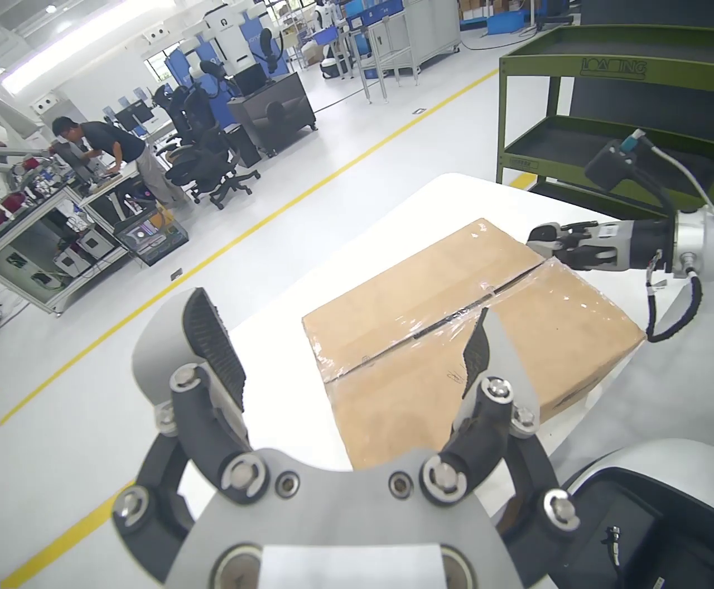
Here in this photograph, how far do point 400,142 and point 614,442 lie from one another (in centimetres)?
258.6

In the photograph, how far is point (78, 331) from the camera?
7.566 ft

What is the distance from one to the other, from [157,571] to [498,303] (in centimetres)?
33.4

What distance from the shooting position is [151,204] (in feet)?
8.120

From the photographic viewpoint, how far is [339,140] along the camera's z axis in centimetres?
300.1

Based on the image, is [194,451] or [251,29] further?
[251,29]

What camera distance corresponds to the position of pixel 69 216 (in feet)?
8.857

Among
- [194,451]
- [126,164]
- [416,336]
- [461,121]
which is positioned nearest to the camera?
[194,451]

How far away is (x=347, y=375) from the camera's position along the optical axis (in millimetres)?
313

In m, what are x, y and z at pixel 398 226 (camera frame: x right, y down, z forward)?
(0.137, -0.193, 0.711)

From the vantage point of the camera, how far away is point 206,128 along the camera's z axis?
8.489 feet

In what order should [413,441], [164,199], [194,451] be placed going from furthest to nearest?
1. [164,199]
2. [413,441]
3. [194,451]

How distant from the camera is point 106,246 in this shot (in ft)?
8.780

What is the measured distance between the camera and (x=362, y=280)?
63.6 centimetres

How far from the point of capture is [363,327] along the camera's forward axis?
0.343 m

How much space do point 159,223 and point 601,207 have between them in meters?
3.268

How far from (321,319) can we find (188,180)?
3255 millimetres

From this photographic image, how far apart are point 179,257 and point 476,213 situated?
8.761 ft

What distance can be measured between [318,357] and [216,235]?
258.5 cm

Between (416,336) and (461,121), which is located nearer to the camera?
(416,336)

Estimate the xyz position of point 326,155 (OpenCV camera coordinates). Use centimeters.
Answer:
(-23.0, -155.0, 285.6)

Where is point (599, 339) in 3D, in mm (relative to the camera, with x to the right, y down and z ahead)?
(244, 40, 244)

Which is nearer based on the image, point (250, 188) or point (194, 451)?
point (194, 451)
